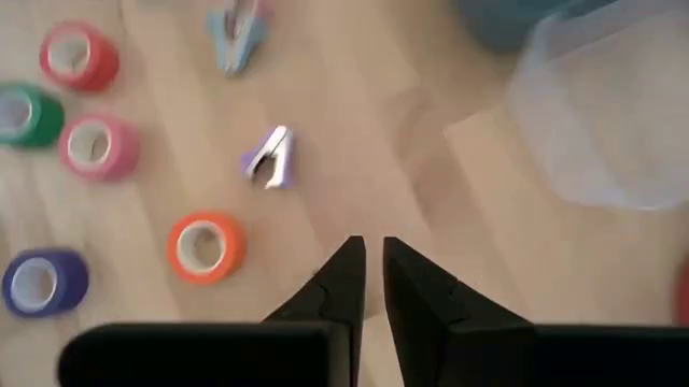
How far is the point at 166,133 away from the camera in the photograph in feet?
1.086

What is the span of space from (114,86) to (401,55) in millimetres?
280

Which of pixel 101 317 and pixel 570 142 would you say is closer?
pixel 570 142

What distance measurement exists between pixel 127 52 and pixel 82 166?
123 mm

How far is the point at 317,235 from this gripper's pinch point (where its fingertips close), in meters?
0.200

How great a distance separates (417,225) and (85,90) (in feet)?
1.121

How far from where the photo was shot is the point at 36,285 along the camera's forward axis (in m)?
0.302

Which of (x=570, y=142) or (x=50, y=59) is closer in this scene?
(x=570, y=142)

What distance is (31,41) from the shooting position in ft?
1.173

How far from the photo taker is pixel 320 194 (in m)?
0.309

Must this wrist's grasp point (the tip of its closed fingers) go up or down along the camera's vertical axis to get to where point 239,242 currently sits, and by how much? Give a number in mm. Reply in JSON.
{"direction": "down", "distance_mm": 24}

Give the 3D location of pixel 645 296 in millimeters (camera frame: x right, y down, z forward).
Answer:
(238, 82, 273)

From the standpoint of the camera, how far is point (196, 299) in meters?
0.310

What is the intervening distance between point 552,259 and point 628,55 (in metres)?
0.184

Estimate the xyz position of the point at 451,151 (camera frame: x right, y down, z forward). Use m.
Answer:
(0.094, -0.036, 0.301)

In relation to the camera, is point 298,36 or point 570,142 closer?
point 570,142

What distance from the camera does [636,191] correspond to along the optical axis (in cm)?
28.1

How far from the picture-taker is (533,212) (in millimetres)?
289

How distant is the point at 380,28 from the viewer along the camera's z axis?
0.320 m

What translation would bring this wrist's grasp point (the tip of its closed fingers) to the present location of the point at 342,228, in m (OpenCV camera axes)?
(-0.010, 0.013, 0.195)

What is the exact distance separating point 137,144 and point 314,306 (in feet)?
1.103

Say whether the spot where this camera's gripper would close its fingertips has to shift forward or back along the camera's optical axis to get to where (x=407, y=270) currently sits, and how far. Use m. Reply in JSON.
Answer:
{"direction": "back", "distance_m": 0.028}

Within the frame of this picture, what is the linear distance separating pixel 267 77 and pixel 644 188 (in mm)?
334

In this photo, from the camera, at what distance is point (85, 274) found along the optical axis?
0.321 metres

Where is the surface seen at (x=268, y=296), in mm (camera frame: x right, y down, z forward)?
(-64, 90, 304)
